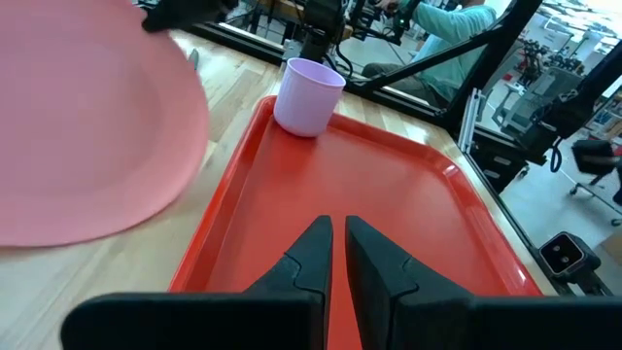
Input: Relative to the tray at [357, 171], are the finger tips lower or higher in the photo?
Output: Lower.
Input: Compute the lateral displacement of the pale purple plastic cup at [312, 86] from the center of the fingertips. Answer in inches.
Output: 0.5 inches to the left.
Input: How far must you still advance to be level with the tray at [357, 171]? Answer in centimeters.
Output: 33.0 centimeters.
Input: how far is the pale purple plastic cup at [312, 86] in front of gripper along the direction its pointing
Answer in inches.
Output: 13.0 inches.
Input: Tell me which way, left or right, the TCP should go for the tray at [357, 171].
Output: Right.
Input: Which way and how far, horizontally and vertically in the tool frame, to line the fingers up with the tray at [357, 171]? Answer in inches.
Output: 2.0 inches to the right; 3.6 inches down.
